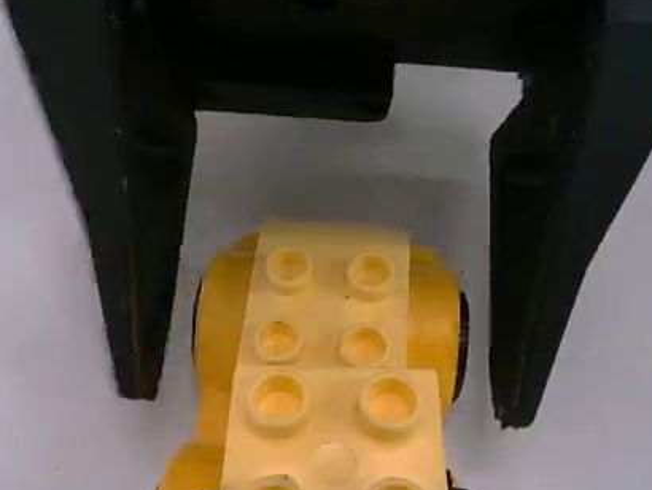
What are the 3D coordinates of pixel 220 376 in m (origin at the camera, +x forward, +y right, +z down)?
(0.126, -0.022, 0.027)

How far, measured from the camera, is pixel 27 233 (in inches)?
7.12

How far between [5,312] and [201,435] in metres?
0.079

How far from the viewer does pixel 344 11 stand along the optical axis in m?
0.119

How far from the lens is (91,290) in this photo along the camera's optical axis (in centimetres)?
17.0

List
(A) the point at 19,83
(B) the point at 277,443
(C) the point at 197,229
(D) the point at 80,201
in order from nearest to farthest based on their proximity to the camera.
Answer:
(B) the point at 277,443 → (D) the point at 80,201 → (C) the point at 197,229 → (A) the point at 19,83

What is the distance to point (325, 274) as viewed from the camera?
12.1 centimetres

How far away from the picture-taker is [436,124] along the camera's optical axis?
8.17 inches

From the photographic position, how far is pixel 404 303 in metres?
0.118

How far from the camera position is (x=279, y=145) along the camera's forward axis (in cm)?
20.1

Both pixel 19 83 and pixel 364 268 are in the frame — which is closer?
pixel 364 268

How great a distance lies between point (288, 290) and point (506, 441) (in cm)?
7.0

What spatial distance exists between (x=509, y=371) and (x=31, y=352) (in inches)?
4.69

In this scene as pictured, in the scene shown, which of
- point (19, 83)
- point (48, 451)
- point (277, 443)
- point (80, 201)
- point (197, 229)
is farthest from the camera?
point (19, 83)

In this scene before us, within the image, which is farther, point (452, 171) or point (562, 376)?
point (452, 171)

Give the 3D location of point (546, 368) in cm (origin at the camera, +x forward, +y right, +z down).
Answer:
(11.8, 4.3, 2.4)

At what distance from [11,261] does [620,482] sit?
0.170 metres

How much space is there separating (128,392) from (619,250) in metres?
0.140

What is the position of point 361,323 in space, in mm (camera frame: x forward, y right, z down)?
(112, 7, 14)

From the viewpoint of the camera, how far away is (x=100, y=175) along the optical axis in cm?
11.2

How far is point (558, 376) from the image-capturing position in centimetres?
15.6

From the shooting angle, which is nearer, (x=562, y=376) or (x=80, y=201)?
(x=80, y=201)

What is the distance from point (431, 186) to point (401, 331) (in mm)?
87
